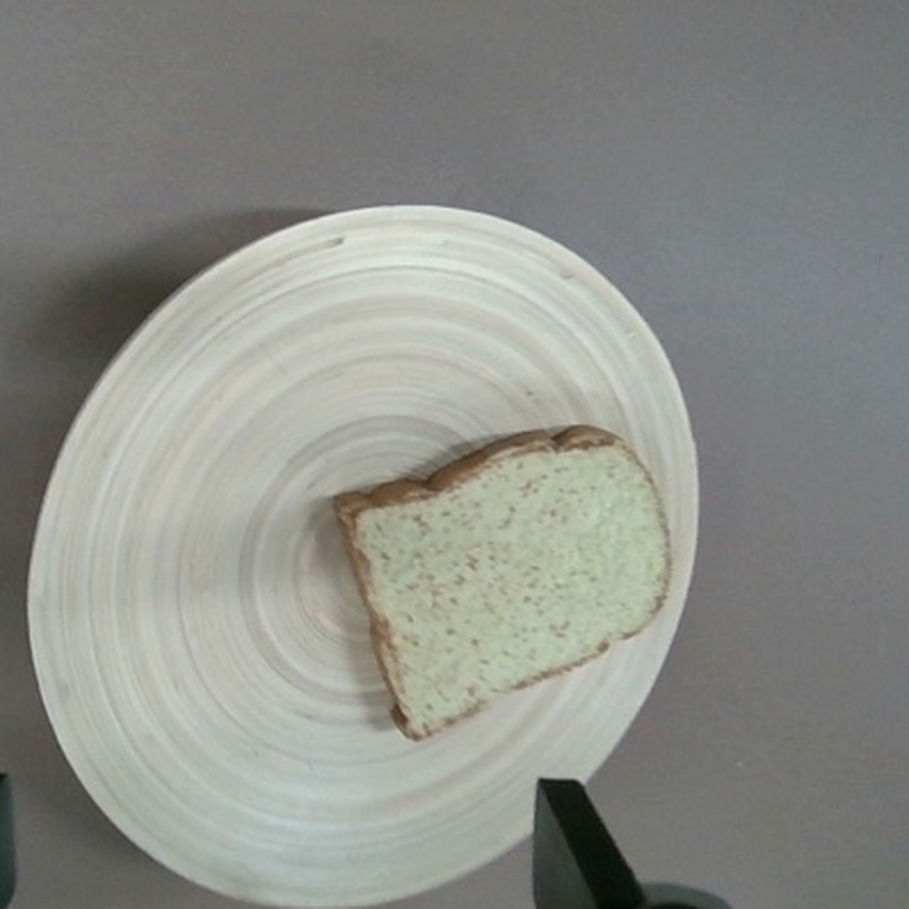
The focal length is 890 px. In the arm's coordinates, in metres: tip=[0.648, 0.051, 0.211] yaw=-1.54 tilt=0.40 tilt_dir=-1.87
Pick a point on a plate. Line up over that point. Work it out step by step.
Plate: at (252, 624)
Going straight down, the gripper lands at: (117, 565)
Gap right in the picture ≈ 0.058 m
Gap up in the picture ≈ -0.040 m
Picture right, in the arm's axes = (cos(yaw), sin(yaw)) = (cos(-1.54), sin(-1.54)) = (0.031, -1.000)
Picture up, in the arm's axes = (-sin(yaw), cos(yaw)) = (1.000, 0.031)
Move = gap right × picture right + gap up × picture up = 0.058 × (0.031, -1.000) + (-0.040) × (1.000, 0.031) = (-0.038, -0.059) m
Goal = tip + move = (0.648, 0.051) + (-0.038, -0.059) = (0.610, -0.008) m
Distance to move = √((-0.038)² + (-0.059)²) = 0.070 m
Lined up already (within 0.02 m)? 0.070 ≥ 0.02, so no
